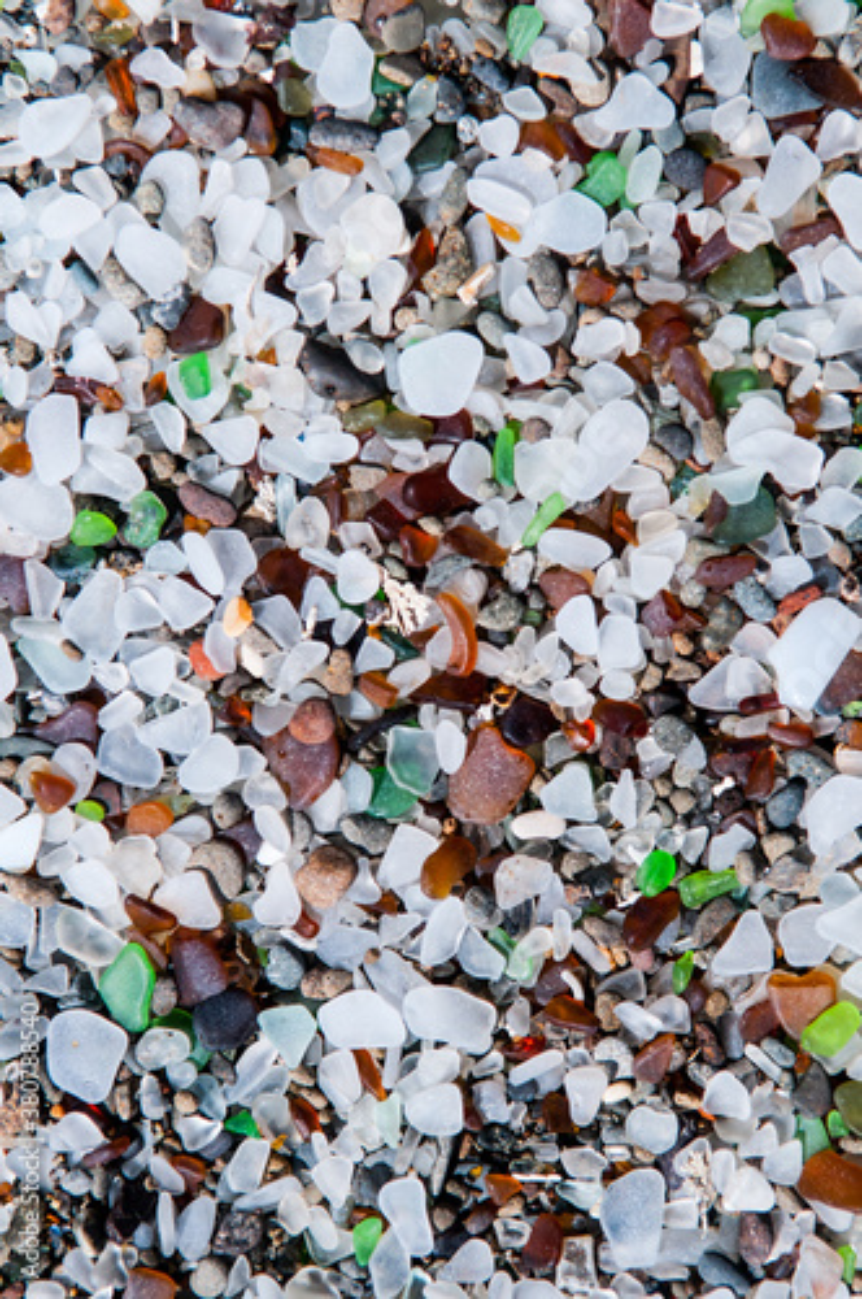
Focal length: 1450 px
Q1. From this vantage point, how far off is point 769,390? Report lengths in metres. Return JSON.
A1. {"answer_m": 0.315}

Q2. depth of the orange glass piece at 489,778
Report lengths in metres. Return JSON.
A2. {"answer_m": 0.314}

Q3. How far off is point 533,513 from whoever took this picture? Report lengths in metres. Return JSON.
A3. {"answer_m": 0.317}

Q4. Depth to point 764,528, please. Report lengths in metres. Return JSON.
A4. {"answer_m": 0.313}

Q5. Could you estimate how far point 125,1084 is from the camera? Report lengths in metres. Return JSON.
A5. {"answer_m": 0.326}

